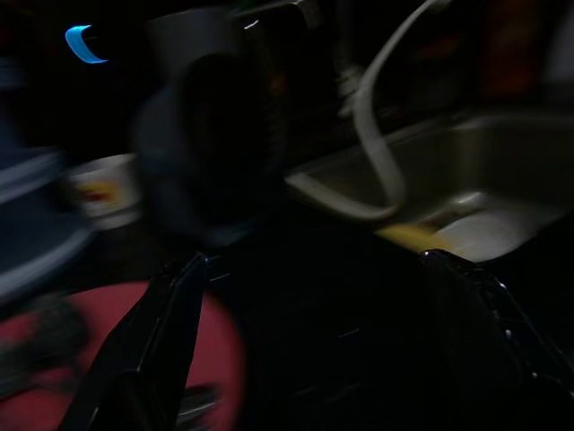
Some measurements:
What distance is the spot at (x=111, y=178) from the camera at?
1: 466 millimeters
2: 867 millimeters
Answer: 1
Depth-wise, the spot at (x=224, y=386) or the spot at (x=511, y=344): which comes first?
1: the spot at (x=224, y=386)
2: the spot at (x=511, y=344)
Answer: 2
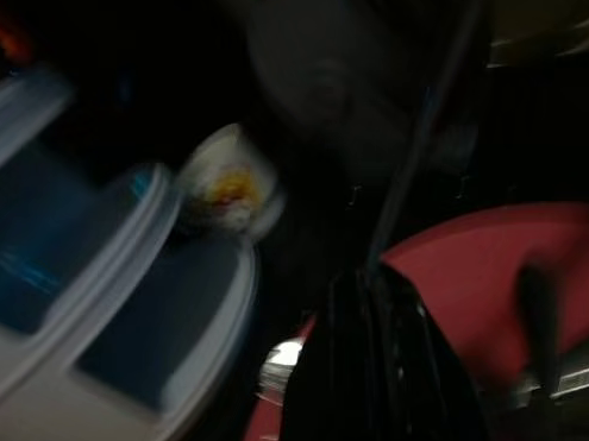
What distance is the spot at (x=233, y=269) from the camera at?
1: 421 millimeters
2: 592 millimeters
3: 831 millimeters
4: 1166 millimeters
Answer: 1
Depth-wise, the spot at (x=311, y=405) or the spot at (x=236, y=142): which comes first?
1: the spot at (x=311, y=405)
2: the spot at (x=236, y=142)
Answer: 1
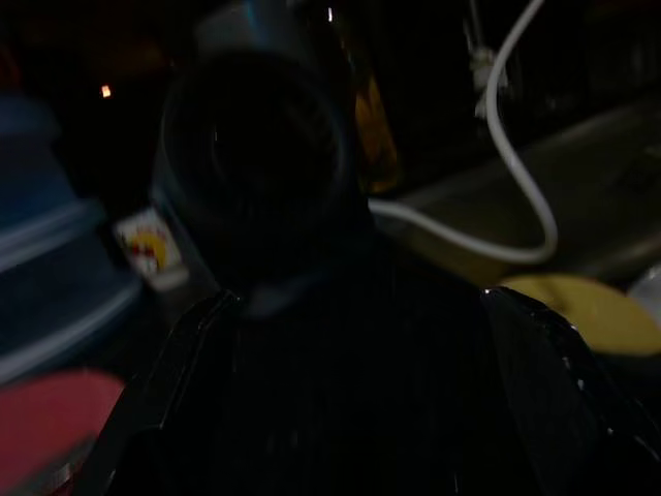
What distance is the spot at (x=295, y=290) from the camera at?
1: 331 millimeters
2: 115 millimeters
3: 195 millimeters
Answer: 1
Depth-wise, the spot at (x=561, y=463) or the spot at (x=517, y=320): which comes first?
1: the spot at (x=561, y=463)
2: the spot at (x=517, y=320)
Answer: 1
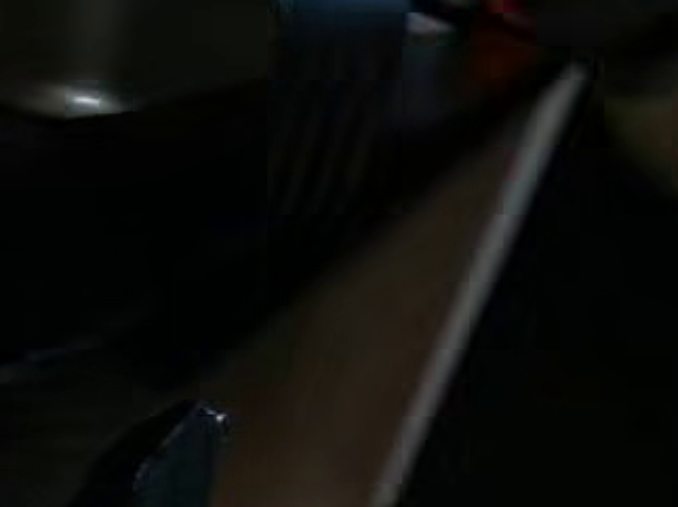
What distance is the spot at (x=582, y=43) from the camera at?
1: 188 millimeters
2: 88 millimeters
3: 41 millimeters
Answer: 1
Depth-wise, the spot at (x=668, y=17) or the spot at (x=175, y=497): which comes first?
1: the spot at (x=175, y=497)
2: the spot at (x=668, y=17)
Answer: 1
